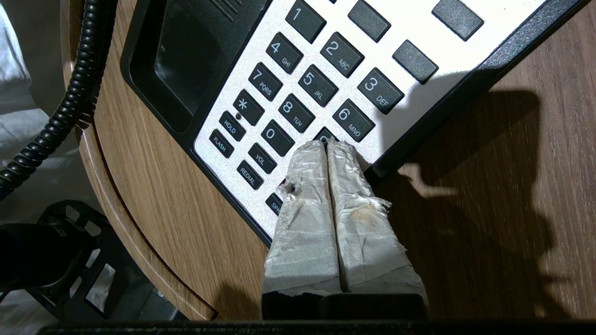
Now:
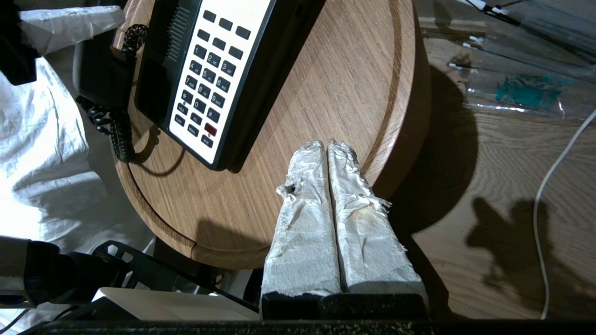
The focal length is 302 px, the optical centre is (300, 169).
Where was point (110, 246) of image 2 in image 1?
[67, 208]
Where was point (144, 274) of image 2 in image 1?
[112, 255]
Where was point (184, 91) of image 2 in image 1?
[244, 94]
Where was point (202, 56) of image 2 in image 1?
[309, 36]
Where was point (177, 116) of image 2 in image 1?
[216, 134]
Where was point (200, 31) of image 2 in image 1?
out of view
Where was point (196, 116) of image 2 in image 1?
[265, 154]
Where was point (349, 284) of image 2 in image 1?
on the gripper
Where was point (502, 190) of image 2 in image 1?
hidden
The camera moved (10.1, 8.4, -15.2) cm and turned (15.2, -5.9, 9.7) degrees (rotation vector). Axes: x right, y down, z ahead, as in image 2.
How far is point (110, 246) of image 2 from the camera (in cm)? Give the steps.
Match in image 1: (67, 208)
Lens distortion: small
Without the rotation = (67, 208) rotated by (-15.2, 5.9, -9.7) degrees = (112, 326)
Disparity in y = 326 - 246 = 80 px
Pixels from centre = 326 - 169 = 157 px
Depth = (focal length · move down - pixels from centre · move ahead) / disparity = (302 · 8.4 - 157 · (-15.2)) / 80 = (2536.8 - (-2386.4)) / 80 = 4923.2 / 80 = 61.5 cm
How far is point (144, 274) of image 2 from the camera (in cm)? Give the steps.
Match in image 1: (112, 255)
Lens distortion: small
Without the rotation = (112, 255) rotated by (-15.2, 5.9, -9.7) degrees = (156, 375)
Disparity in y = 375 - 274 = 101 px
Pixels from centre = 375 - 169 = 206 px
Depth = (focal length · move down - pixels from centre · move ahead) / disparity = (302 · 8.4 - 206 · (-15.2)) / 101 = (2536.8 - (-3131.2)) / 101 = 5668 / 101 = 56.1 cm
